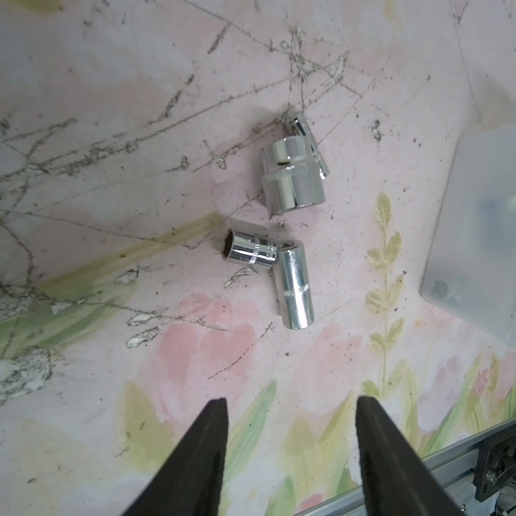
Which sideways direction is away from the small knurled socket at (248, 250) for the gripper, left or right?
right
is the thin socket at (308, 134) too far away for the fingertips if they can only reach 80 millimetres?
yes
To land on the thin socket at (308, 134), should the tall plain socket at (293, 287) move up or down on screen?
up
relative to the tall plain socket at (293, 287), is the wide socket at (293, 183) down or up in the photo
up
